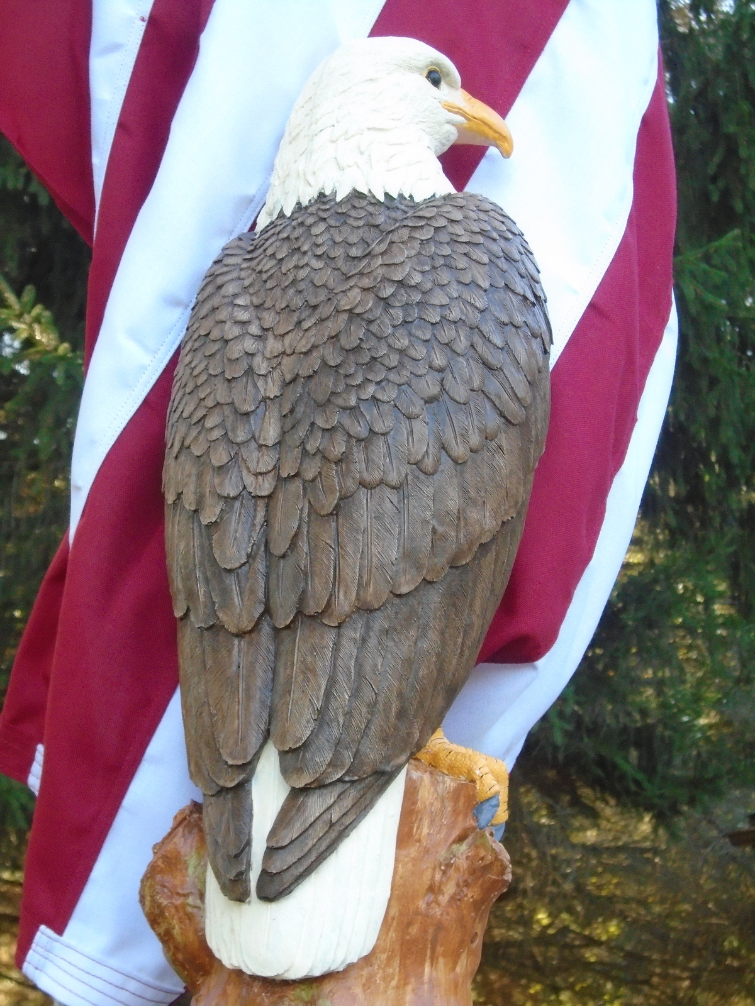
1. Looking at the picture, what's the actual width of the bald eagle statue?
237 millimetres
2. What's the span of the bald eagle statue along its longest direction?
620 millimetres
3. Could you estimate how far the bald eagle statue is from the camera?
891 millimetres
